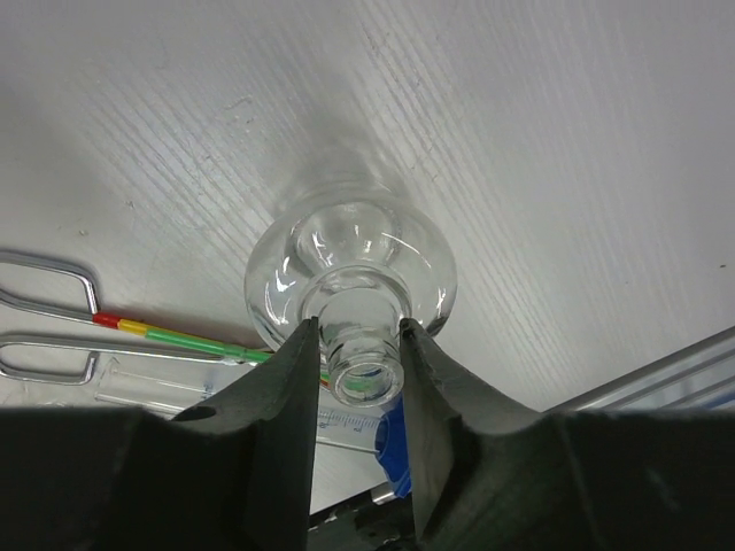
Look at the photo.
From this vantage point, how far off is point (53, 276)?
19.6 centimetres
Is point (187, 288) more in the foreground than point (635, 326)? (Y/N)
Y
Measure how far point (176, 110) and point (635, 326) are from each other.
26.2 centimetres
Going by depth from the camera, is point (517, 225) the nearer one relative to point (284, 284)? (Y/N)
N
